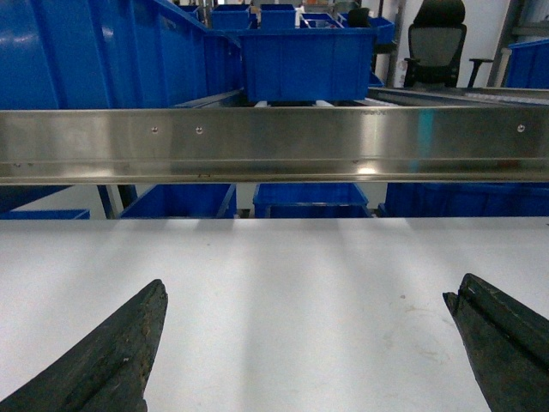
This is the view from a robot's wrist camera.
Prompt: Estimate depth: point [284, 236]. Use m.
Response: about 0.509 meters

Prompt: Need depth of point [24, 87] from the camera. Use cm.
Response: about 43.7 centimeters

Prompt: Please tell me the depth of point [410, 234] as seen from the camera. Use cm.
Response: about 51.4 centimeters

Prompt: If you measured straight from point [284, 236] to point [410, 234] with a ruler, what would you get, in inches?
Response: about 7.3 inches

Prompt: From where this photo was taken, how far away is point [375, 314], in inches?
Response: about 14.9 inches

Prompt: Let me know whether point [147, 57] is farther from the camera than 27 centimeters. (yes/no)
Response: yes

